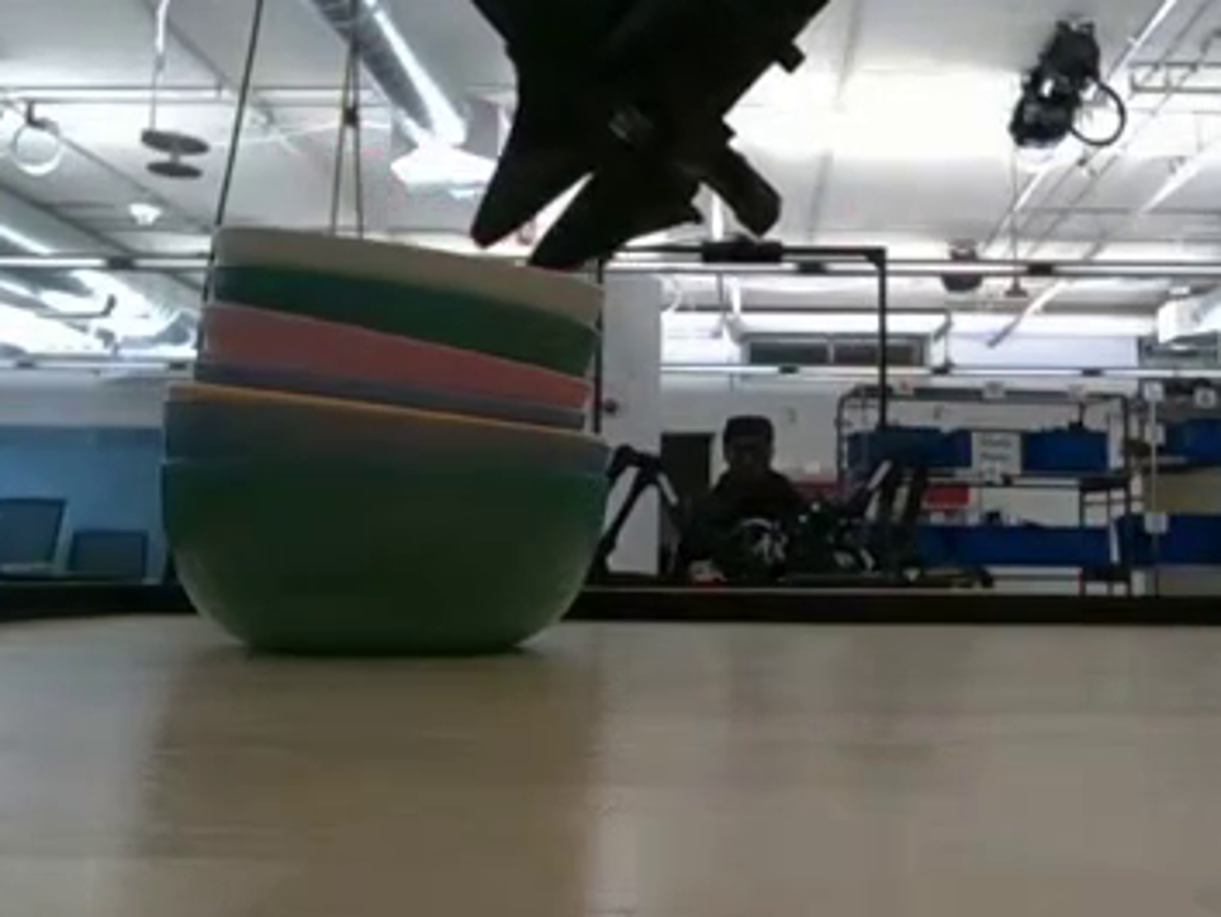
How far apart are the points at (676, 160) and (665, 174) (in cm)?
0.8
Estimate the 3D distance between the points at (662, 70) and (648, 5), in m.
0.03
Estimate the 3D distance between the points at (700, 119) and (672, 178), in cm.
4.0
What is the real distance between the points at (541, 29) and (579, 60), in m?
0.02
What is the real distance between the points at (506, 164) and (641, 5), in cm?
8.2
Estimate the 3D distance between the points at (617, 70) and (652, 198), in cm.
5.8
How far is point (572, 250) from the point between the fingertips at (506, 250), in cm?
2.8
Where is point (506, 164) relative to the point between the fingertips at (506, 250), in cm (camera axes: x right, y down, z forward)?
0.6, -3.0, -2.7
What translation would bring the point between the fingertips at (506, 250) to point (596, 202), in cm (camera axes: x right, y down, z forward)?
3.7, -2.2, 0.8
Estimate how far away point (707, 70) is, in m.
0.44
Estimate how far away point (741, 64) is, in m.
0.44
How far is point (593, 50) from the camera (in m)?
0.40
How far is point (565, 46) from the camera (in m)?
0.39
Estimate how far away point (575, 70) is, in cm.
39.8
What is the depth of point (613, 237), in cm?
48.6
